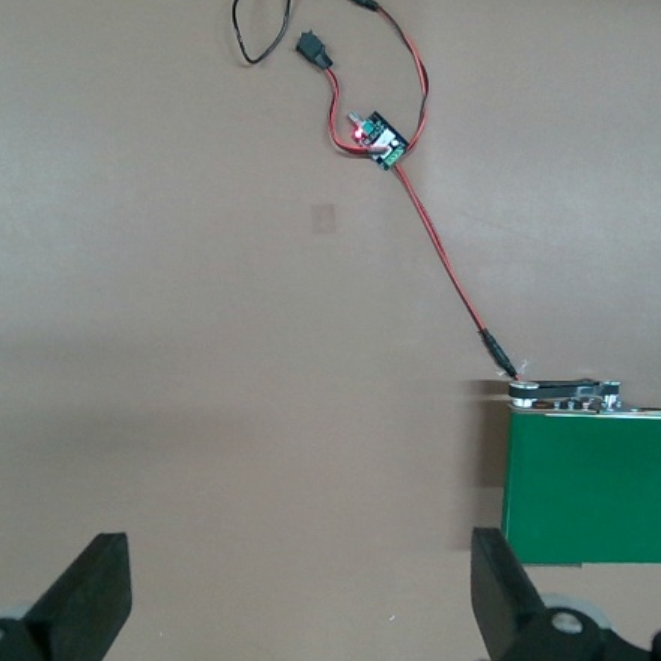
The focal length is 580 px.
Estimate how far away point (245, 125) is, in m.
0.571
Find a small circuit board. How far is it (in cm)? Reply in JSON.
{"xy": [373, 131], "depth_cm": 56.9}
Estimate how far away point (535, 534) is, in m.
0.563
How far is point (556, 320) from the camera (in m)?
0.611
